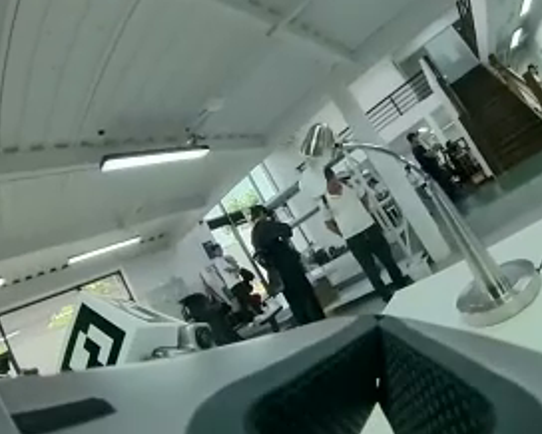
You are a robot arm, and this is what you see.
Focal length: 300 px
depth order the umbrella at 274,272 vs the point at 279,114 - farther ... Umbrella not visible.
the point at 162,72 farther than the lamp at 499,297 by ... 2.18 m.
